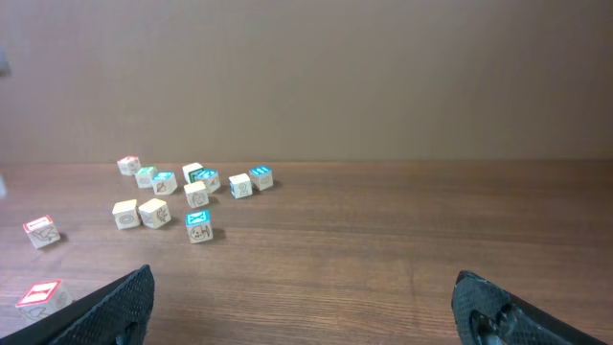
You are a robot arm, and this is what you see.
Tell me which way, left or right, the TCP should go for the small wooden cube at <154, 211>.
The answer is left.

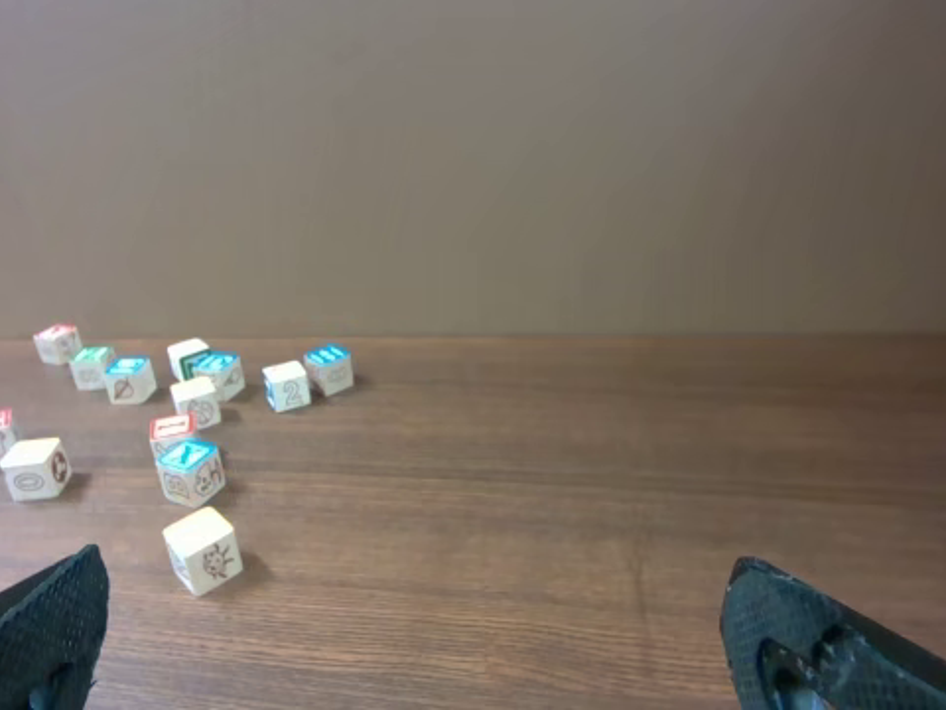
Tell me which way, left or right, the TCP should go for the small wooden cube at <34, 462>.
The answer is left.

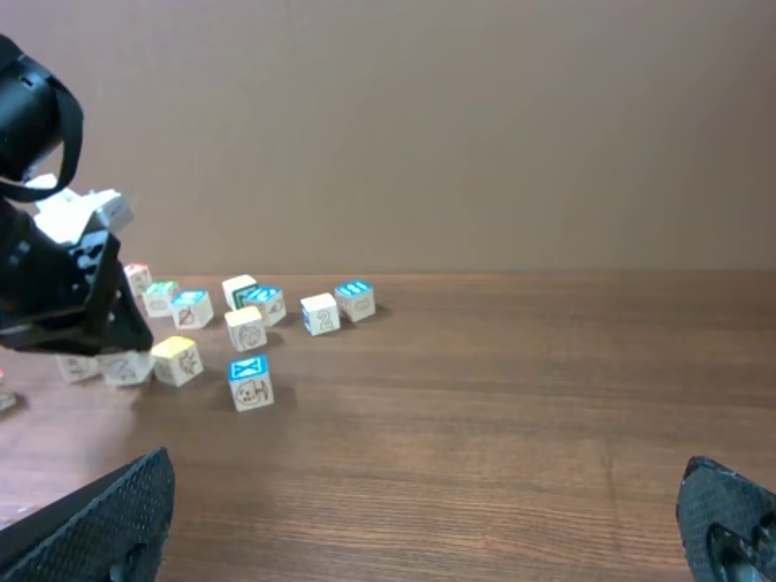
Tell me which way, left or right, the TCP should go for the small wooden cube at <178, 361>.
The answer is left.

